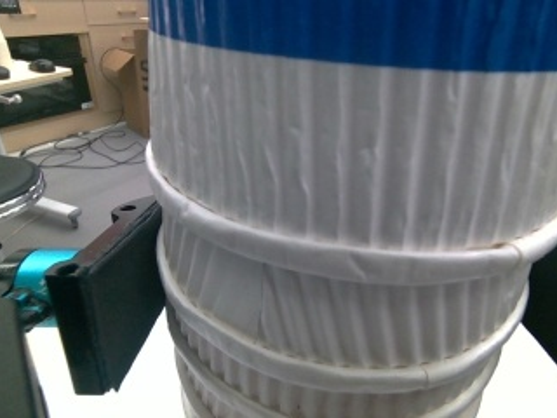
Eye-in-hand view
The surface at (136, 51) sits 230 cm from the camera.
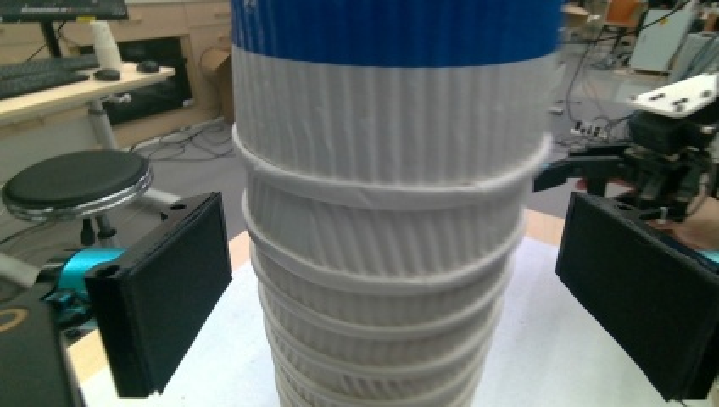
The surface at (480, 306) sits 9 cm from the camera.
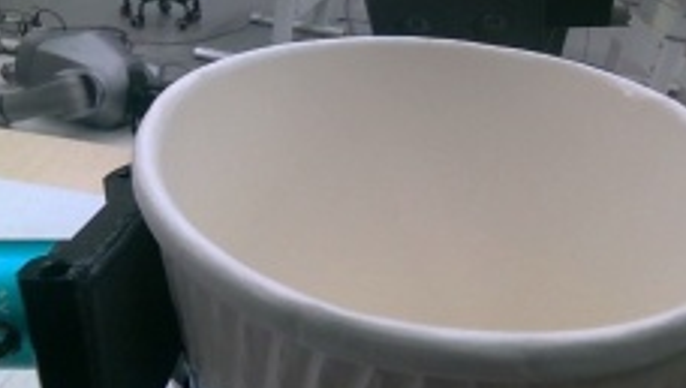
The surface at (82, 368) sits 7 cm from the camera.
